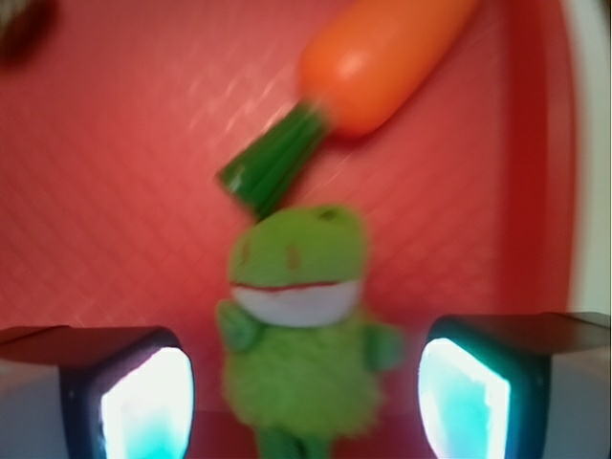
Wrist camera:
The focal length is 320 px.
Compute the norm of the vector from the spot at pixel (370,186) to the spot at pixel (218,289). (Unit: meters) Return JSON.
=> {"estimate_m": 0.061}
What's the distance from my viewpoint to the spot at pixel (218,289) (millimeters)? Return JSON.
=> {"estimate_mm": 106}
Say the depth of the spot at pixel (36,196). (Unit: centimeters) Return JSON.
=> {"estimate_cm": 9.9}
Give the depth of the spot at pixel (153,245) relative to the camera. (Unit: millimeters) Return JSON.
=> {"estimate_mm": 103}
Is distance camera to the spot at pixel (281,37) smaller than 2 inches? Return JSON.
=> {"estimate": false}
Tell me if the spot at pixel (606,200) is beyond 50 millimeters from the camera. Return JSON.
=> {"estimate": true}
